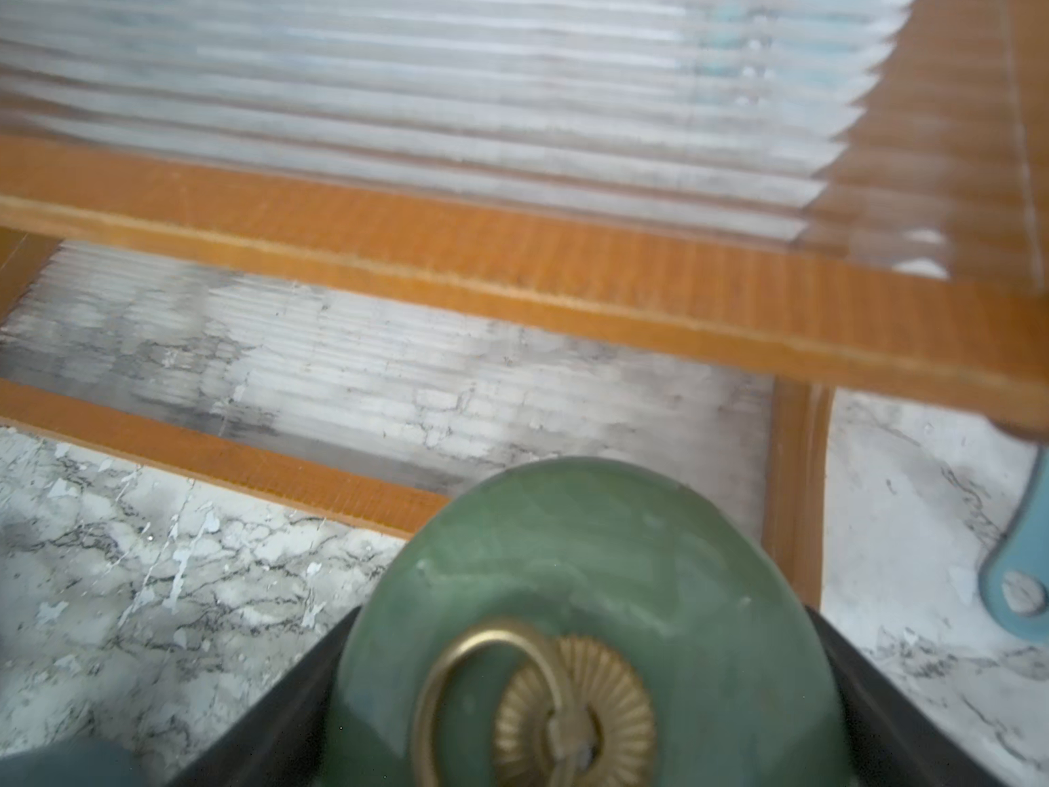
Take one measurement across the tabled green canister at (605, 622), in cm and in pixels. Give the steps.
True size ~ 7.0 cm
Edge pixels: (357, 622), (809, 622)
Apparent size = 809 - 357 = 452 px
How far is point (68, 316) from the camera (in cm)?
28.4
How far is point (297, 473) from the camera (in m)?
0.213
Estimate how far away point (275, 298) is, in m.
0.275
